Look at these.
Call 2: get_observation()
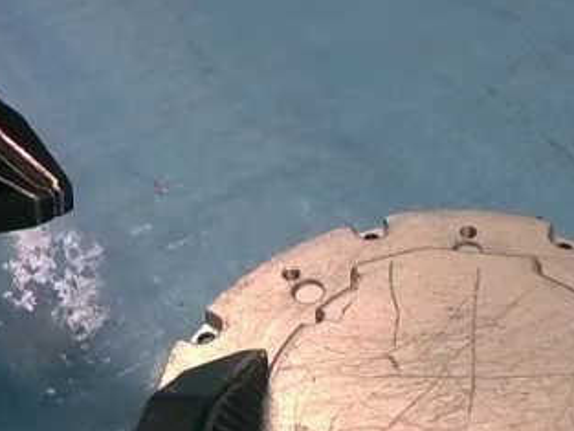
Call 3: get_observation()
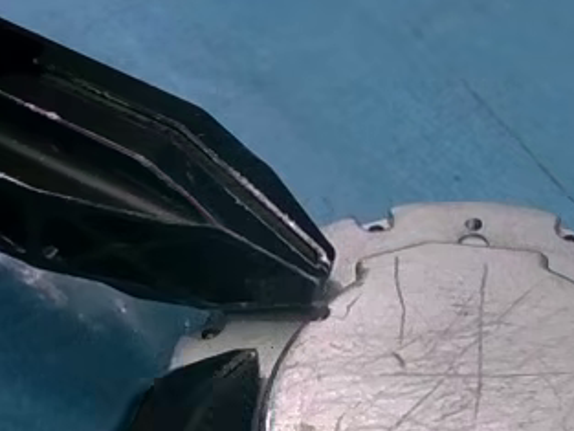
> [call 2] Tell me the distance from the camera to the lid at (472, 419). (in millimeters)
91 mm.
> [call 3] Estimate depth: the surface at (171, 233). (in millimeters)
109 mm.
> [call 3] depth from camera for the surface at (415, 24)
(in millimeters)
241 mm.
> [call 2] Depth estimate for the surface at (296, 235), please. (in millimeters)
209 mm.
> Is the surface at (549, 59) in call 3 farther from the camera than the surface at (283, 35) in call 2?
No.
